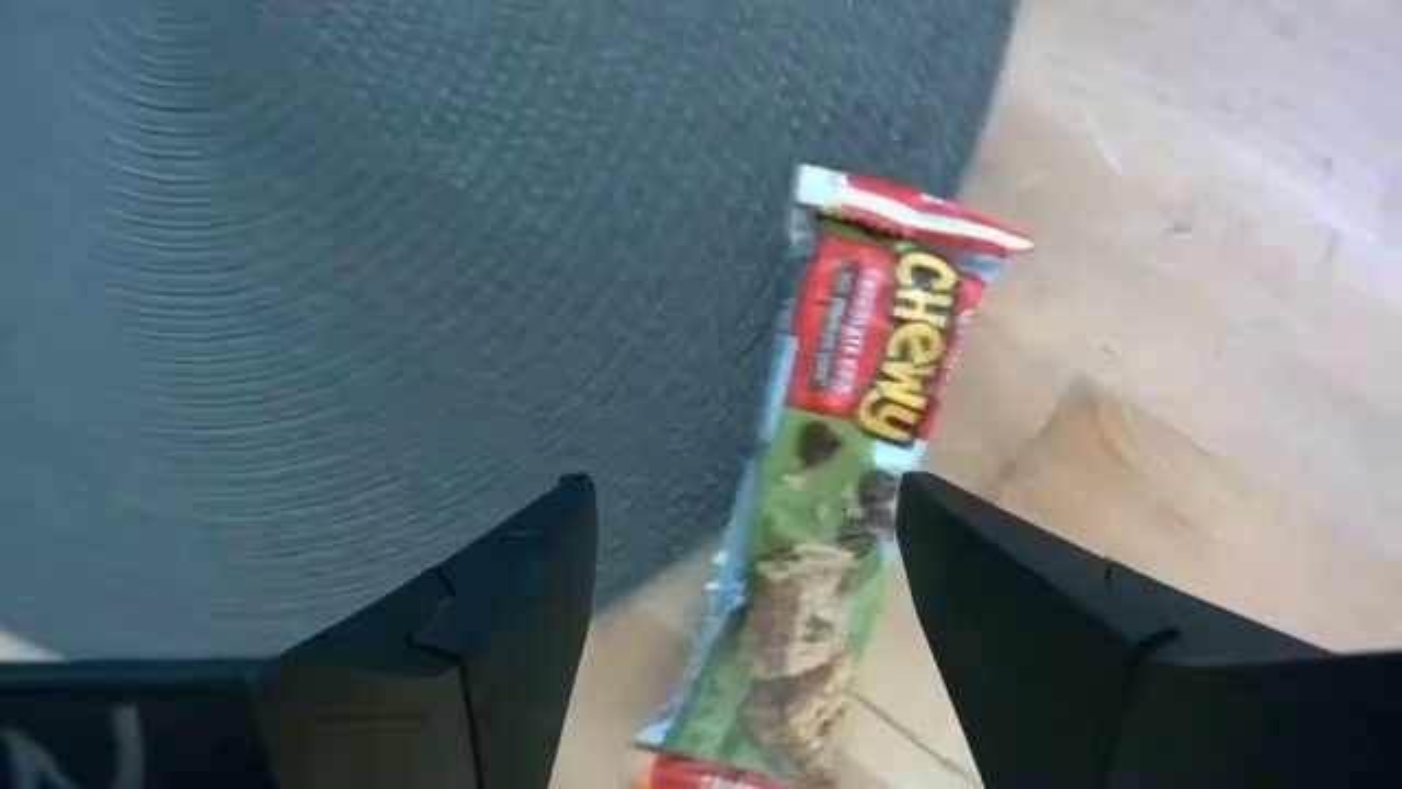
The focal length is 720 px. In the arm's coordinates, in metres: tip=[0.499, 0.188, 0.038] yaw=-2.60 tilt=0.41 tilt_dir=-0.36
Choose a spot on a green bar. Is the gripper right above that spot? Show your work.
Green bar: at (844, 505)
Where the gripper would land: (782, 490)
Gap right in the picture: about 0.011 m
Gap up in the picture: about -0.002 m
Picture right, in the arm's axes = (cos(yaw), sin(yaw)) = (cos(-2.60), sin(-2.60)) = (-0.857, -0.516)
Picture up, in the arm's axes = (-sin(yaw), cos(yaw)) = (0.516, -0.857)
Move = gap right * picture right + gap up * picture up = 0.011 * (-0.857, -0.516) + (-0.002) * (0.516, -0.857) = (-0.010, -0.004) m
New position = tip + move = (0.499, 0.188) + (-0.010, -0.004) = (0.489, 0.184) m
Distance to move = sqrt((-0.010)^2 + (-0.004)^2) = 0.011 m
Lined up (within 0.02 m)? 0.011 < 0.02, so yes
